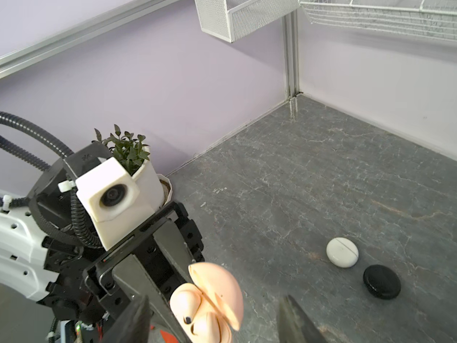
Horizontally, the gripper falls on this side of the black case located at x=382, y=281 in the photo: left
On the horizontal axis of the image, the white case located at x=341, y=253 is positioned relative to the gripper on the right.
